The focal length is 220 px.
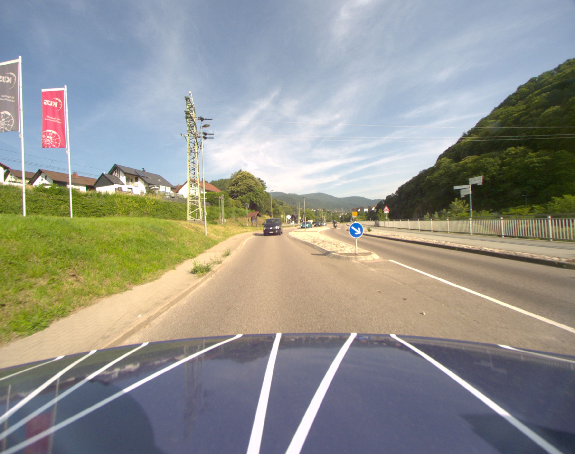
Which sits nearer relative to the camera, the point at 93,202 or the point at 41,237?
the point at 41,237

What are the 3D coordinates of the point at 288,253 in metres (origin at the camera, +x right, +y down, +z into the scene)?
(0.01, 1.29, 11.08)

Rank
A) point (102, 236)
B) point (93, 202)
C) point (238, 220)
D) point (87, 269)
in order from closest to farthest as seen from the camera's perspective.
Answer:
point (87, 269) < point (102, 236) < point (93, 202) < point (238, 220)

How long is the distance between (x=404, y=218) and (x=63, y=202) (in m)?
41.4

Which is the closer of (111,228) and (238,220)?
(111,228)

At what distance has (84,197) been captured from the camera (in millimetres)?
31363

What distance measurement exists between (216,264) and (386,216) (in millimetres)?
37033

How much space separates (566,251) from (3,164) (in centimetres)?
8528

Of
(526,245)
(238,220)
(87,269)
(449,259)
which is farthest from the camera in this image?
(238,220)

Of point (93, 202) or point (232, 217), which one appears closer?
point (93, 202)

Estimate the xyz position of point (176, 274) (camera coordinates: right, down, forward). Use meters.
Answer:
(-3.57, 1.52, 7.00)

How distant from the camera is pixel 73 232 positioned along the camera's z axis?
629cm

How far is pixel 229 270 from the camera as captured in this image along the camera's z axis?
7.78m

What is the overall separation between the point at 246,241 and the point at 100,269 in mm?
13394

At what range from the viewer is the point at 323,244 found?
12.7m

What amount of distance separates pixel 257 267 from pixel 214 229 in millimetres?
15036

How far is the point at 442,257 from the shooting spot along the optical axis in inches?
350

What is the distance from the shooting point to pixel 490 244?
11.0 metres

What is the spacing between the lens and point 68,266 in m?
4.77

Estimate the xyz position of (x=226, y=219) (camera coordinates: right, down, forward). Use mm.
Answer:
(-13233, -1623, 46989)

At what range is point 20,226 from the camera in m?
5.42

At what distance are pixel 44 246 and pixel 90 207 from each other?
31.5 metres

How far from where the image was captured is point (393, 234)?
2106 cm
